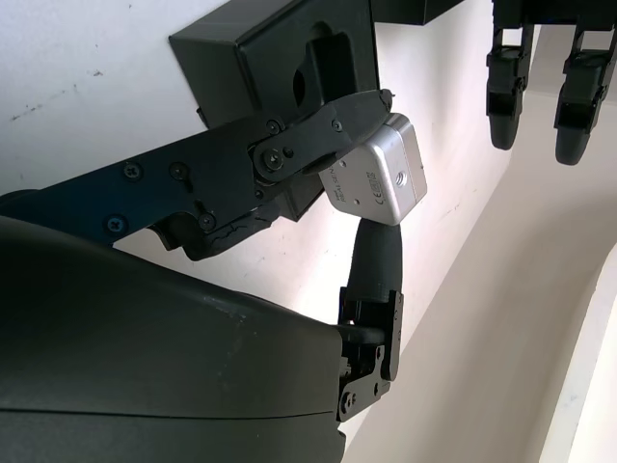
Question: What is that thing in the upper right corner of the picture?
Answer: It is a pair of black, finger-like gripper tips pointing downward.

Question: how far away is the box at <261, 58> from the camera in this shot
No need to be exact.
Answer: about 14 centimetres

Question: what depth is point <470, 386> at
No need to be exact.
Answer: about 73 centimetres

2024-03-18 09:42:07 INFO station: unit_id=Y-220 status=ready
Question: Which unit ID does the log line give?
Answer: The log line gives the unit ID as Y-220.

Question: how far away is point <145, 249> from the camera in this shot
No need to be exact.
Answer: about 16 centimetres

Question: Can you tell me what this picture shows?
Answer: Black robotic fingers are around a small silver, rounded-square device above a pale surface, with a dark box-like object behind it and two more black fingertips at the upper right.

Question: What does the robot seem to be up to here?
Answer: It seems to be gripping or handling a small silver device with its black fingers.

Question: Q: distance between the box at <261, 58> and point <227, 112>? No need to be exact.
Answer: about 3 centimetres

